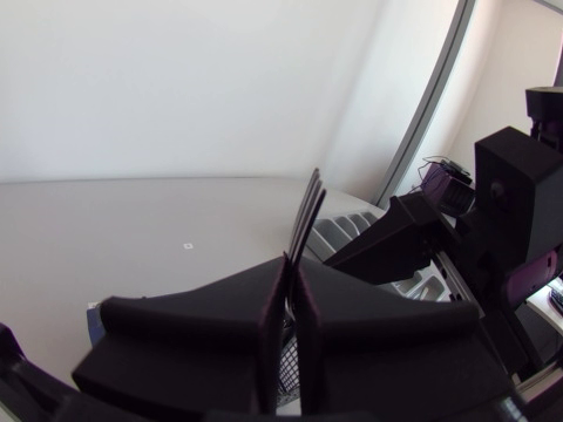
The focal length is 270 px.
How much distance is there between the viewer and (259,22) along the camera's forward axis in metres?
0.564

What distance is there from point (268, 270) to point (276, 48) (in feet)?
2.377

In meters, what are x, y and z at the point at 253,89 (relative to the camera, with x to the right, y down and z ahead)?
(-0.079, -0.338, 0.687)

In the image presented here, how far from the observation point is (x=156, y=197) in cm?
60.1

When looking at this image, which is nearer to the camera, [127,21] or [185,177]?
[127,21]

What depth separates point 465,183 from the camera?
117.1 centimetres

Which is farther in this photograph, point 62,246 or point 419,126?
point 419,126

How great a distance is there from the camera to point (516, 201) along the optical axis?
80 mm

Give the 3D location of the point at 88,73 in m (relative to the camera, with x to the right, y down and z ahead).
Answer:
(-0.432, -0.293, 0.413)

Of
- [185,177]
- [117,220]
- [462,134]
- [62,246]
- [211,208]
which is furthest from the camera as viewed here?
[462,134]

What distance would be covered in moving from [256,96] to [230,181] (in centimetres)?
26.3

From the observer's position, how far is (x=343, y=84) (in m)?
0.848

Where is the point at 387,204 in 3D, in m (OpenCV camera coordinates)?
(0.422, -0.021, 1.000)

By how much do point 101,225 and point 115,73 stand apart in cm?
33.8

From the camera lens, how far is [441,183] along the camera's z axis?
120.9 cm

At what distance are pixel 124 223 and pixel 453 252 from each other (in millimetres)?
560

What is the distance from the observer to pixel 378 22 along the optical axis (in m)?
0.746

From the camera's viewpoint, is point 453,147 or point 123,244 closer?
point 123,244

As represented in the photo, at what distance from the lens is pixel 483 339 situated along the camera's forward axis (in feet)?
0.255

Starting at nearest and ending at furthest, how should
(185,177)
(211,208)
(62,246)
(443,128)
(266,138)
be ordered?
1. (62,246)
2. (211,208)
3. (185,177)
4. (266,138)
5. (443,128)

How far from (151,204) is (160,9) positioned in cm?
45.5

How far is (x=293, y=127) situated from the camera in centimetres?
85.0

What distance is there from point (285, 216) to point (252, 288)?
2.182 feet
